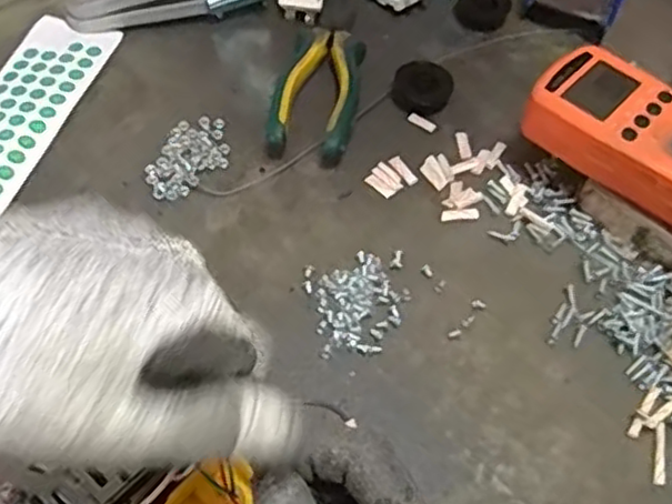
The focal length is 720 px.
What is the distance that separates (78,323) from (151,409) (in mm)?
32

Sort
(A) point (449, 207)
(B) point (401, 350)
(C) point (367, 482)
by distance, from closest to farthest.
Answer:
(C) point (367, 482), (B) point (401, 350), (A) point (449, 207)

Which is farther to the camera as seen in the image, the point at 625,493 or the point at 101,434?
the point at 625,493

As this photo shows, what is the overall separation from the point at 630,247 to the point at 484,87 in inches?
5.89

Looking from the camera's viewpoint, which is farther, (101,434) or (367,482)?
(367,482)

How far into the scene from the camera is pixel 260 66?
1.619ft

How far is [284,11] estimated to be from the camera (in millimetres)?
516

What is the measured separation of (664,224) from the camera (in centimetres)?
40.0

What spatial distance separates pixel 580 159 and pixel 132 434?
0.295 metres

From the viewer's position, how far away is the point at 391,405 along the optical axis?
365 mm

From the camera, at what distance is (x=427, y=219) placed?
428mm

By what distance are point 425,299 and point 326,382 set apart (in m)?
0.075

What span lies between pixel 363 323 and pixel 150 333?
0.195 metres

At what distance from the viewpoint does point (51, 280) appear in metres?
0.201

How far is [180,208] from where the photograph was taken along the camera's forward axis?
42.5 centimetres

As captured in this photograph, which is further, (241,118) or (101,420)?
(241,118)

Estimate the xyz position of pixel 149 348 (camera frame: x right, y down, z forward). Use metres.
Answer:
(-0.052, 0.027, 0.203)

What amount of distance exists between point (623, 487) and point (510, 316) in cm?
10.2

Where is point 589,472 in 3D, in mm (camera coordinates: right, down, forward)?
(124, 108, 351)

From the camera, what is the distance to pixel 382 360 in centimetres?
37.7

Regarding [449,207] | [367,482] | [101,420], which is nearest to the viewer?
[101,420]

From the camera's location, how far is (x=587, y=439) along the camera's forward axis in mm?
360

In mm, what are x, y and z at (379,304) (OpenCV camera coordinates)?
(24, 29, 393)
